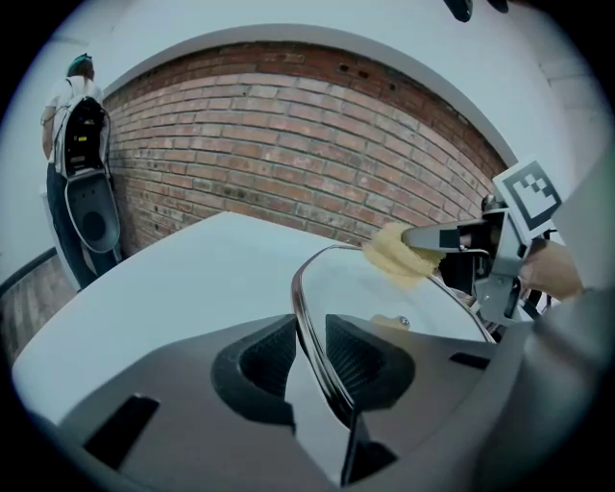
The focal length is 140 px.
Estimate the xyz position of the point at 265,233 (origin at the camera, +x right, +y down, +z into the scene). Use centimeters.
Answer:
(-11.2, -2.8, 36.9)

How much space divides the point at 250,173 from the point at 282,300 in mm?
497

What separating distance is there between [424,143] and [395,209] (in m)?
0.296

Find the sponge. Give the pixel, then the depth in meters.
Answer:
(394,254), 0.182 meters

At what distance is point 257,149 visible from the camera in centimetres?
46.0

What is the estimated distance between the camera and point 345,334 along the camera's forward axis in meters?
0.081

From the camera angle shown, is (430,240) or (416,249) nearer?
(430,240)

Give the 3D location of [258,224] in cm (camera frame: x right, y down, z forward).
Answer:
(-14.6, -6.1, 41.3)

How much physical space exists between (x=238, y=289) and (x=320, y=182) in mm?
449

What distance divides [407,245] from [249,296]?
0.222m

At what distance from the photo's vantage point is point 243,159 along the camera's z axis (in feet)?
1.564

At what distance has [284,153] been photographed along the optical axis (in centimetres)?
46.4

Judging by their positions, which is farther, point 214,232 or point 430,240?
point 214,232

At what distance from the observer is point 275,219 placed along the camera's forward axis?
56.4cm

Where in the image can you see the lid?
(384, 290)

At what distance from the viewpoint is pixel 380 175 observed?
0.472 meters

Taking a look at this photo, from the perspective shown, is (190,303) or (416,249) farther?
(416,249)

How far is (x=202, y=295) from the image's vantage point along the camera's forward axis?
0.155 m

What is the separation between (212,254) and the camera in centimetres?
23.1
